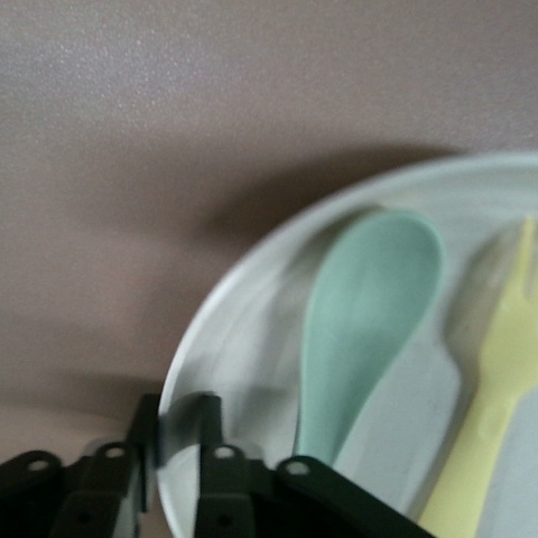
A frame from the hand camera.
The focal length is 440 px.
The estimated length of the spoon @ (377, 280) is 7.9 cm.
The fork @ (521, 348) sits 14.9 cm from the camera.
